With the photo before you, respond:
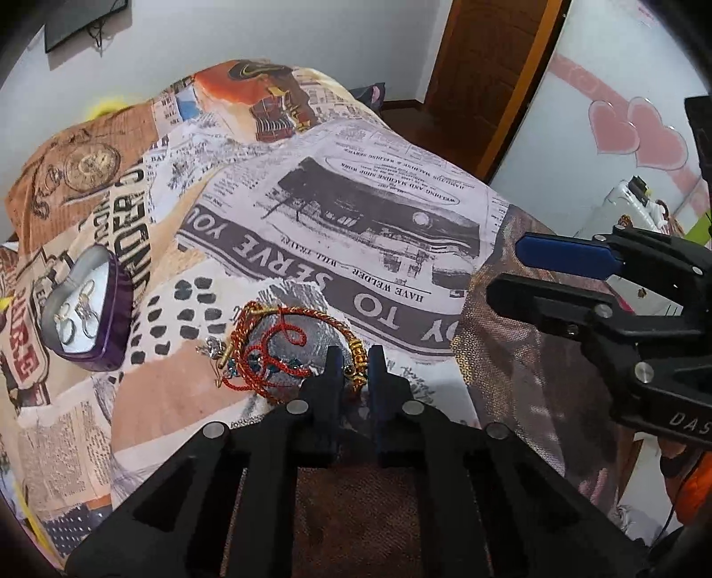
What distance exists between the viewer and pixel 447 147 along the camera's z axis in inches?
61.62

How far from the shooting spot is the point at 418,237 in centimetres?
19.7

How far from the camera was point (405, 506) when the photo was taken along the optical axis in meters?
0.075

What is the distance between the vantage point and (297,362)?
0.120 metres

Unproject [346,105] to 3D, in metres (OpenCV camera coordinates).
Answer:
(-0.019, -0.329, 0.417)

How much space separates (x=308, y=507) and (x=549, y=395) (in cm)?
14.3

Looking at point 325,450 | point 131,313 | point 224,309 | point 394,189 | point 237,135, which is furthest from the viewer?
point 237,135

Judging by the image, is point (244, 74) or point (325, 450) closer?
point (325, 450)

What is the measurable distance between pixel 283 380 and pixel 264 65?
2.259 ft

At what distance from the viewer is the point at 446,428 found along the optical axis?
68 millimetres

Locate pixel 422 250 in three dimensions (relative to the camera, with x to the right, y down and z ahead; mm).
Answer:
(45, -25, 185)

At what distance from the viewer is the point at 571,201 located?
2.526 feet

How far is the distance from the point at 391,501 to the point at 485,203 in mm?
242

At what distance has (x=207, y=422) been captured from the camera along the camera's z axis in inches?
3.94

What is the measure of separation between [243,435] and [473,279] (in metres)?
0.152

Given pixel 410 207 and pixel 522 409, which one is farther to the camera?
pixel 410 207

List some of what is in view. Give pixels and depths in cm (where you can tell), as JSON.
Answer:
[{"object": "printed bedspread", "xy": [356, 214], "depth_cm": 21.0}, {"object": "wooden door", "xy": [490, 67]}, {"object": "purple heart-shaped tin", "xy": [85, 307]}, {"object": "bracelet", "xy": [358, 356]}]

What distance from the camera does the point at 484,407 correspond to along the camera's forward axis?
10.0 cm
